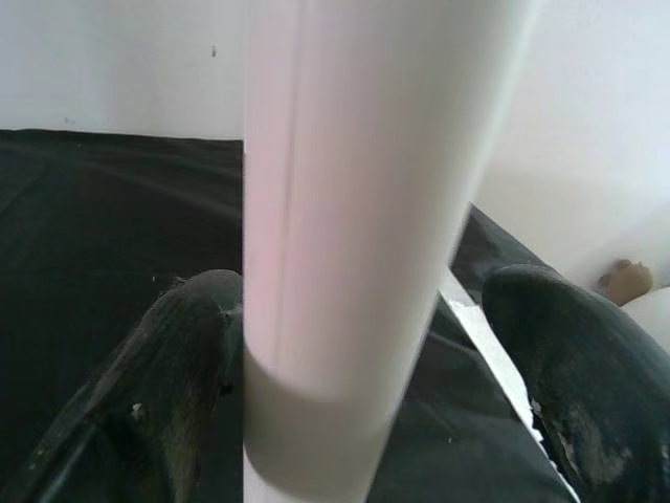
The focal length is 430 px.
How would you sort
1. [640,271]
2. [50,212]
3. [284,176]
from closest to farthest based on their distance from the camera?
[284,176] < [50,212] < [640,271]

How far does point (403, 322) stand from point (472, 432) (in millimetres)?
247

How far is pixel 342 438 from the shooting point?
79mm

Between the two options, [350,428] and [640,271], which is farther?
[640,271]

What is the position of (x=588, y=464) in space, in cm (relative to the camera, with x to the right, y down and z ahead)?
(3.8, 3.3, 6.4)

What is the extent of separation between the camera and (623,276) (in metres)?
0.893

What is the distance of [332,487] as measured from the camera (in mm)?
85

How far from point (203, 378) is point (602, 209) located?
3.023 ft

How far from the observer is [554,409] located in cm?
7.1

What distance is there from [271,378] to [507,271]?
0.176 feet

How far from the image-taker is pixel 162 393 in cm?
6.1

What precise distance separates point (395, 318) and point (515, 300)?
0.030 m

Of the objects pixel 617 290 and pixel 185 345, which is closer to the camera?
pixel 185 345

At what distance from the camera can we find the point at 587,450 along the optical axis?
0.211 ft

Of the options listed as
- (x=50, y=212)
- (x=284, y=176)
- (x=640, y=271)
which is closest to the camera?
(x=284, y=176)

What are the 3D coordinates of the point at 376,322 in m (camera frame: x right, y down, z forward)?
(0.006, 0.012, 0.068)

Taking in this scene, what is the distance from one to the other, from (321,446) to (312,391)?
0.046 feet

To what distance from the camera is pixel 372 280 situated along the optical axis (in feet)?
0.208

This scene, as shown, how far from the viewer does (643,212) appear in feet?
2.763

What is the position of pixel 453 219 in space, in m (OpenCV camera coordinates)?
(0.021, -0.005, 0.075)

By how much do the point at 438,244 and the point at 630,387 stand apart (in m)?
0.034

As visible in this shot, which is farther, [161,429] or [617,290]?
[617,290]

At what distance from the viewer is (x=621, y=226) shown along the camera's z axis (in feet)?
2.770
